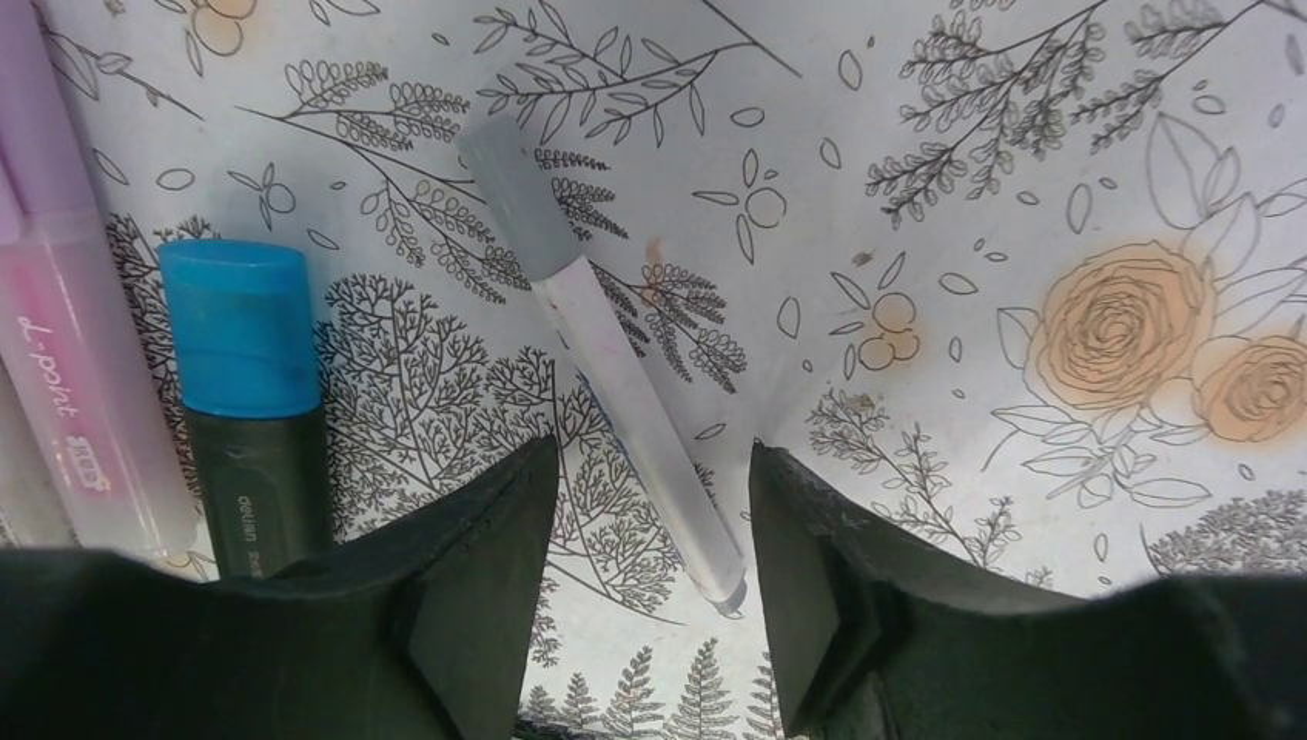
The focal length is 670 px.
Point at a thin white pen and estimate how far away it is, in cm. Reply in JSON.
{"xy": [515, 188], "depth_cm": 12.8}
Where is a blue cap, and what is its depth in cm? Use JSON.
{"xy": [233, 281], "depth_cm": 12.2}
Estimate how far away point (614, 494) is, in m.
0.160
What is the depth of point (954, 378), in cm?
15.0
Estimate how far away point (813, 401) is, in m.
0.151
